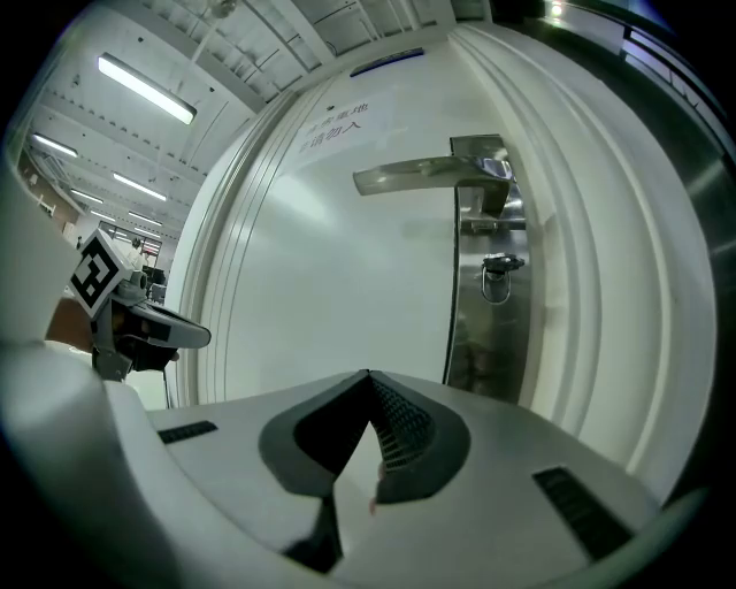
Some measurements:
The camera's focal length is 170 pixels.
Query: is pixel (406, 151) behind the lock plate located at (476, 335) depth-wise
True or false?
Result: True.
